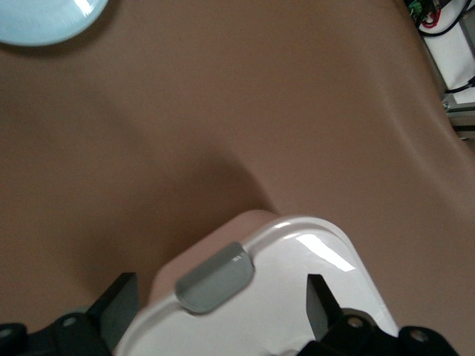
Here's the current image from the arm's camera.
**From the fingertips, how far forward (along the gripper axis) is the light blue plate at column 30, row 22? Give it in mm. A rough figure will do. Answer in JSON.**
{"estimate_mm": 153}

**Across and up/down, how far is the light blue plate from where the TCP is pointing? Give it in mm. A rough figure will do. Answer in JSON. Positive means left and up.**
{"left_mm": 208, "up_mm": 215}

